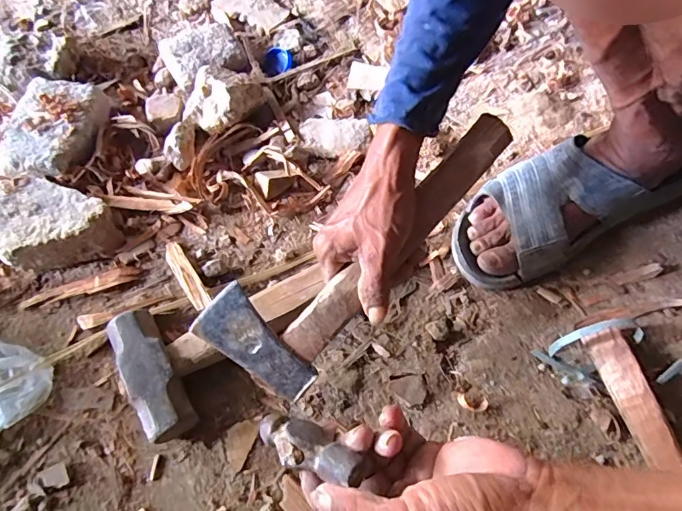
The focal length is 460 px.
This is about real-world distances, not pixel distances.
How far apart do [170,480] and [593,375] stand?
1.256ft

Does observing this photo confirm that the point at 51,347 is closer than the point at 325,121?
Yes

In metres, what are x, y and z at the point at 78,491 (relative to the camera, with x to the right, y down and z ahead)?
(-0.230, 0.207, 0.389)

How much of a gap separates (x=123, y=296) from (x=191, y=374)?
12.4 cm

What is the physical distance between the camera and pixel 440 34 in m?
0.34

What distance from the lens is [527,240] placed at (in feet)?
1.51

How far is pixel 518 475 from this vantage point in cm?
25.5

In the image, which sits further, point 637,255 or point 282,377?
point 637,255

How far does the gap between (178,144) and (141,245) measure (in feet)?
0.45

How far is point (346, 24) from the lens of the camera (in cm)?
67.1

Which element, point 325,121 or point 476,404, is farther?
point 325,121

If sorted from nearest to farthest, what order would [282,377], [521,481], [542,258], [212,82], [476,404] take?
[521,481]
[282,377]
[476,404]
[542,258]
[212,82]

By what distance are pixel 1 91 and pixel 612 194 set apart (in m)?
0.74

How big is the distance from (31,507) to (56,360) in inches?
5.02

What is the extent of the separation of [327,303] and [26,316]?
1.105 ft

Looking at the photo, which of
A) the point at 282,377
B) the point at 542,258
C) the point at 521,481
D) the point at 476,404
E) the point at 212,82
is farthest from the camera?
the point at 212,82

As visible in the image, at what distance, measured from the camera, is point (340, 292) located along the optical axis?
383mm

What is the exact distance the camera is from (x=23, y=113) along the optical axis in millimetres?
550

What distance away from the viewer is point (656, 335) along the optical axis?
1.428ft

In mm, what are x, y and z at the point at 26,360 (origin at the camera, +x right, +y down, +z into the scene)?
(-308, 103, 431)

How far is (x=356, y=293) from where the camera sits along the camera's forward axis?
38.4 centimetres

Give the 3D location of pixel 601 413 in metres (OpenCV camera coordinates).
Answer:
(0.221, 0.135, 0.412)

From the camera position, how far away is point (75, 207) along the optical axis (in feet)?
1.60
